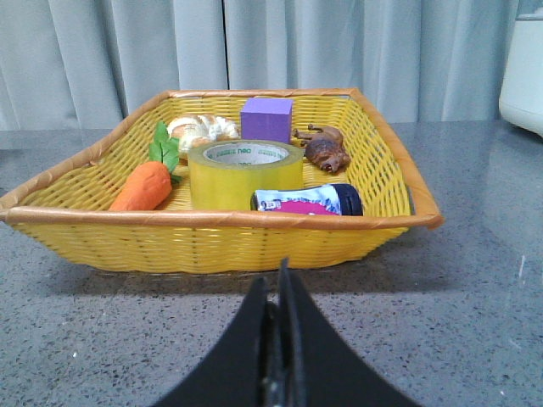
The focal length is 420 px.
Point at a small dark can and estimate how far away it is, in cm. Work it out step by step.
Pixel: (310, 201)
Endpoints: (252, 199), (361, 199)
Apparent size = 361 - 252 = 109 px
True size: about 8.0 cm
Distance from the camera = focal length * true size / apparent size = 420 * 8.0 / 109 = 30.8 cm
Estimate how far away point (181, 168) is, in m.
0.512
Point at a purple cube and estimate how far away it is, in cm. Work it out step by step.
Pixel: (267, 119)
Endpoints: (240, 118), (291, 121)
Apparent size = sqrt((291 - 240)^2 + (121 - 118)^2) = 51 px
True size: about 6.2 cm
Distance from the camera = focal length * true size / apparent size = 420 * 6.2 / 51 = 51.1 cm
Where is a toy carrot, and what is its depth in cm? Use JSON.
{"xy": [142, 186], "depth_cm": 38.4}
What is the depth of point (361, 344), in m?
0.240
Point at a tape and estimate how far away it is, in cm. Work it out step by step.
Pixel: (244, 172)
Endpoints: (188, 174), (302, 174)
Apparent size = 302 - 188 = 114 px
True size: about 10.4 cm
Distance from the camera = focal length * true size / apparent size = 420 * 10.4 / 114 = 38.3 cm
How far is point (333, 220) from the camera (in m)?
0.252
